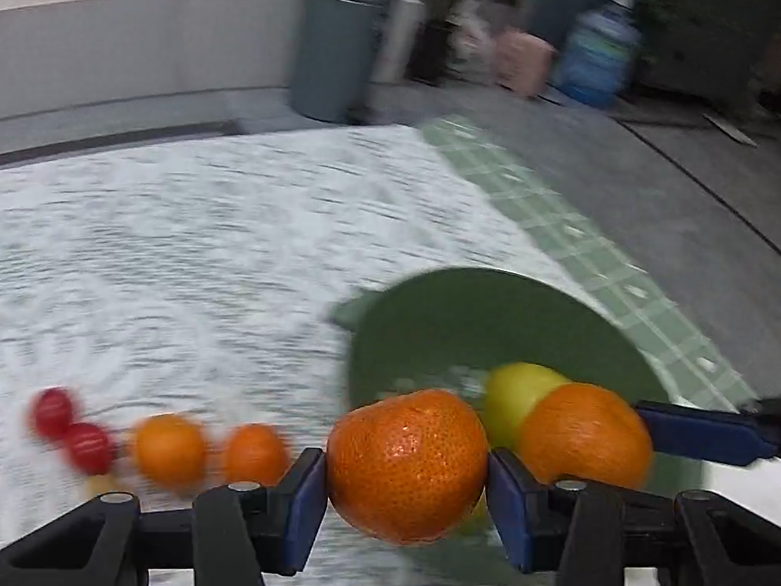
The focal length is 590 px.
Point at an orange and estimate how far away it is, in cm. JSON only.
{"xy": [407, 463], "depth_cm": 13.2}
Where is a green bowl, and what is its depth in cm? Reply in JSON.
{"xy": [442, 327], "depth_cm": 36.8}
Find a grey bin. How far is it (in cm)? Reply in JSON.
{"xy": [346, 9], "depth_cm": 133.2}
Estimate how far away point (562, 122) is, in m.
2.06
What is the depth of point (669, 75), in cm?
255.8
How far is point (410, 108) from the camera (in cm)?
176.4
